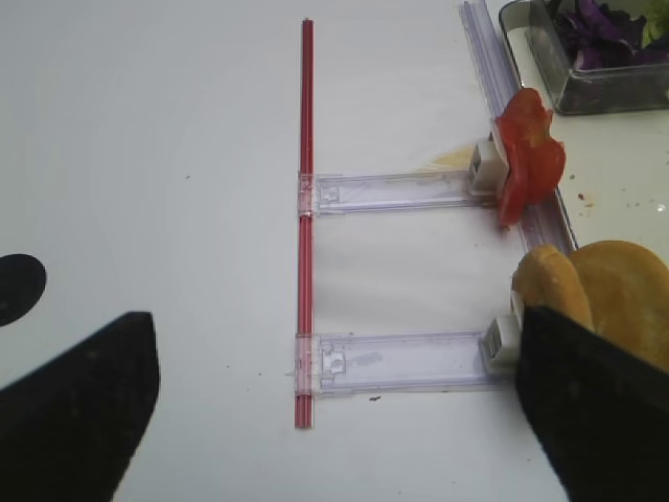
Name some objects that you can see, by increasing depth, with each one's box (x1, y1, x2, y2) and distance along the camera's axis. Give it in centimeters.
bread bun: [512, 245, 594, 330], 26.1 cm
bread bun: [570, 241, 669, 369], 27.1 cm
white plastic block: [482, 315, 521, 372], 29.1 cm
red rod: [295, 19, 314, 428], 31.6 cm
clear plastic strip: [308, 330, 510, 396], 33.1 cm
red tomato slice: [498, 146, 528, 227], 34.3 cm
red tomato slice: [527, 138, 566, 204], 34.6 cm
white plastic block: [469, 141, 508, 195], 37.1 cm
clear plastic strip: [520, 192, 575, 254], 37.9 cm
black round object: [0, 254, 46, 326], 38.0 cm
red tomato slice: [503, 88, 552, 146], 38.1 cm
white cutting board: [508, 28, 669, 264], 39.4 cm
clear plastic strip: [300, 170, 495, 215], 40.7 cm
purple cabbage: [549, 0, 669, 70], 43.6 cm
clear plastic strip: [459, 0, 520, 118], 46.3 cm

